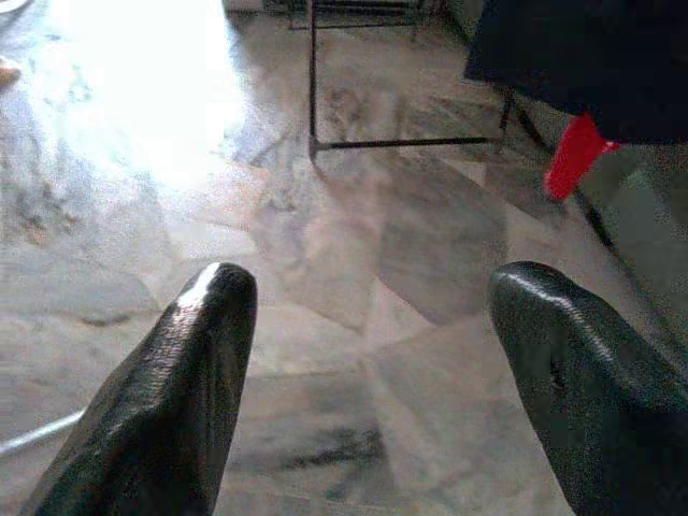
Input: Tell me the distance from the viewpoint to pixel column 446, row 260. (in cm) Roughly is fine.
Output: 99 centimetres.
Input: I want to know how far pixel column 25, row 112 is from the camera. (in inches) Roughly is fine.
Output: 43 inches.
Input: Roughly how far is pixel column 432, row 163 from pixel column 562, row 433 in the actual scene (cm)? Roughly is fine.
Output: 117 centimetres.
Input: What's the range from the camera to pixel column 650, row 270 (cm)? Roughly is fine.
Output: 93 centimetres.
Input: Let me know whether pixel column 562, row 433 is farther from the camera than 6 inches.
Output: No.
